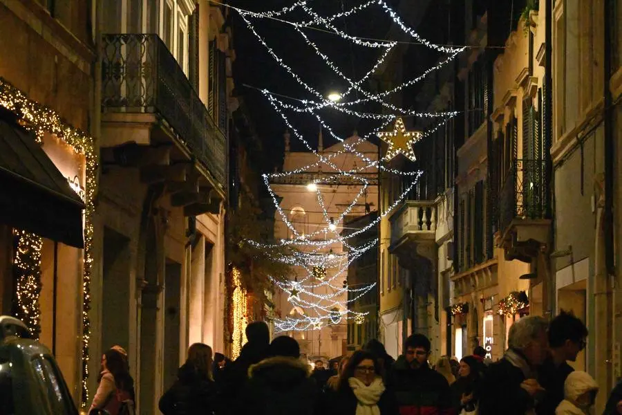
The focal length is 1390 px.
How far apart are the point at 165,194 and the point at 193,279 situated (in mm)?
6281

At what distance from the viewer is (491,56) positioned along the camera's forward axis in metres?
29.2

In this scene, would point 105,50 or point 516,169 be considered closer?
point 105,50

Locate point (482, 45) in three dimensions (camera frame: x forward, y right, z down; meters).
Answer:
(29.88, 3.69, -3.49)

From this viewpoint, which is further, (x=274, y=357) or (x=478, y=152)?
(x=478, y=152)

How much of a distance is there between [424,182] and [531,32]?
17.9 metres

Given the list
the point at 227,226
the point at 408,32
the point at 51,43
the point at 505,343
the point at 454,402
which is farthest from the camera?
the point at 408,32

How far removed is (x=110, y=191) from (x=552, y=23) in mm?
7846

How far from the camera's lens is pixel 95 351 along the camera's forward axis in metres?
17.3

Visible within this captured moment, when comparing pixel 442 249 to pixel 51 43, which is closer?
pixel 51 43

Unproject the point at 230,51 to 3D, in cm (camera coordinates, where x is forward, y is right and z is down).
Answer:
(3512, -204, -395)

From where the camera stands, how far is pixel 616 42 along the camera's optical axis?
1714 centimetres

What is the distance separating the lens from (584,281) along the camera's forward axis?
1952cm

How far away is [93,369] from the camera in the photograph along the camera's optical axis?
1717cm

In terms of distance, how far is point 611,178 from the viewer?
16.7m

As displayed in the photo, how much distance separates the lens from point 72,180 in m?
15.5

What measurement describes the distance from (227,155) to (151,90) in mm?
14628

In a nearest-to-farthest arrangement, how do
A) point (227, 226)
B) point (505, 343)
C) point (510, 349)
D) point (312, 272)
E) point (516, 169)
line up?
point (510, 349) < point (516, 169) < point (505, 343) < point (227, 226) < point (312, 272)

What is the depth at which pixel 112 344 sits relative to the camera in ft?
65.4

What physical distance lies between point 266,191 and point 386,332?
19201 mm

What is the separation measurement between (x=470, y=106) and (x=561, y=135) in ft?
39.2

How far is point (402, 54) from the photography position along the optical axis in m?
48.7

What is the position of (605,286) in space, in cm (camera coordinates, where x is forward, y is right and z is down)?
(1761, 373, 100)
